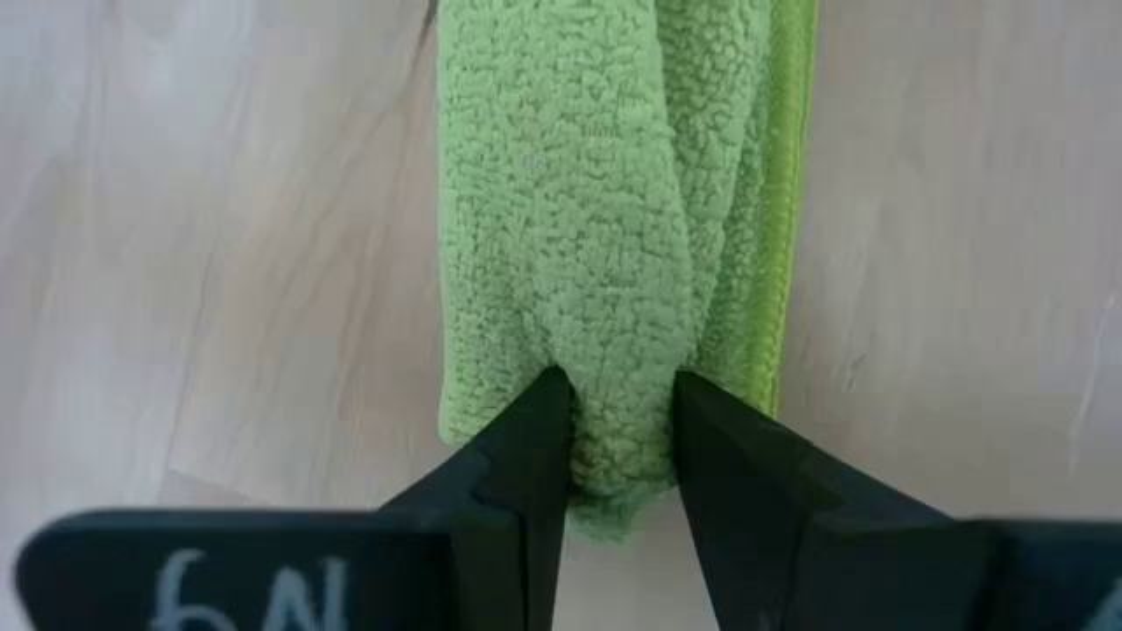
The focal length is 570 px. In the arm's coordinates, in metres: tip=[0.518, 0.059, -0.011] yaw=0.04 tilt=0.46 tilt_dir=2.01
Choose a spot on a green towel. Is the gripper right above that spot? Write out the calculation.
Green towel: pixel (624, 102)
Spot straight below the gripper: (615, 413)
Offset right in the image ~ 0.003 m
Offset up in the image ~ 0.054 m
Image right, in the arm's axes = (cos(yaw), sin(yaw)) = (cos(0.04), sin(0.04)) = (0.999, 0.040)
Image up, in the arm's axes = (-sin(yaw), cos(yaw)) = (-0.040, 0.999)
Move = offset right * image right + offset up * image up = 0.003 * (0.999, 0.040) + 0.054 * (-0.040, 0.999) = (0.001, 0.054) m
Goal = tip + move = (0.518, 0.059) + (0.001, 0.054) = (0.519, 0.113) m
Length of the move = sqrt(0.001**2 + 0.054**2) = 0.054 m
Lined up (within 0.02 m)? 0.054 >= 0.02, so no
